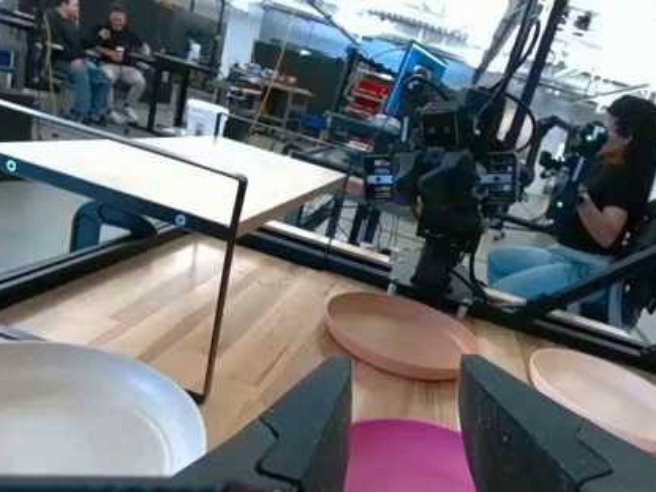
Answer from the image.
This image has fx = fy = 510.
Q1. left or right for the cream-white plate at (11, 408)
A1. Left.

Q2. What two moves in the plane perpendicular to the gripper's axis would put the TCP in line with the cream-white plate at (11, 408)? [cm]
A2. Left by 24.1 centimetres, down by 13.0 centimetres.

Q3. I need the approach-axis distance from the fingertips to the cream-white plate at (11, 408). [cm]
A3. 18.6 centimetres.

